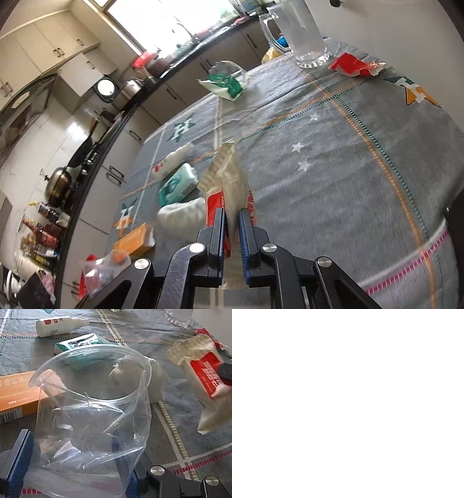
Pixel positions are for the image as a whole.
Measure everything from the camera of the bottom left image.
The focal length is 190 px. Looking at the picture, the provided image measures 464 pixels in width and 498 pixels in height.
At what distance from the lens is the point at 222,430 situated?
24.8cm

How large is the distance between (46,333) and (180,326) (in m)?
0.39

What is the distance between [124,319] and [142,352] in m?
0.14

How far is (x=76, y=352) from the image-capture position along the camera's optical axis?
16.9cm

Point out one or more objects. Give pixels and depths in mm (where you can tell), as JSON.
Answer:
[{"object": "red-and-white wrapper", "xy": [203, 378], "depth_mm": 210}, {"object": "clear plastic bag", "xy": [93, 426]}, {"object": "white wad", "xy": [137, 373]}, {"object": "orange box", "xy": [2, 400], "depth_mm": 152}]

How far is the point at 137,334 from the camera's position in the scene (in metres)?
0.38

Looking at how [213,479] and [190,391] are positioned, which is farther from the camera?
[190,391]

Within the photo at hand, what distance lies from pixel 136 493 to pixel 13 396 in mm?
140

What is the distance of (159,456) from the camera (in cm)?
19.3

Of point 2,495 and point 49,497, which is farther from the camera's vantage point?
point 49,497

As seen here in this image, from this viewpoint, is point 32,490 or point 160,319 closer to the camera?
point 32,490

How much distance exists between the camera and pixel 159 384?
22.8 centimetres

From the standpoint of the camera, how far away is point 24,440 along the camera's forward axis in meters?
0.09

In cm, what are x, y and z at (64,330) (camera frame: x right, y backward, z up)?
(-8.4, -29.7, 12.2)

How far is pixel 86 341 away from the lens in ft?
0.88

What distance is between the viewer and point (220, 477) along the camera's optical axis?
19.1cm

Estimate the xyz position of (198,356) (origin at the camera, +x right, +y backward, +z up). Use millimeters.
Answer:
(109, -225, 56)

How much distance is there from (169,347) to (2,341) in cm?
31.5
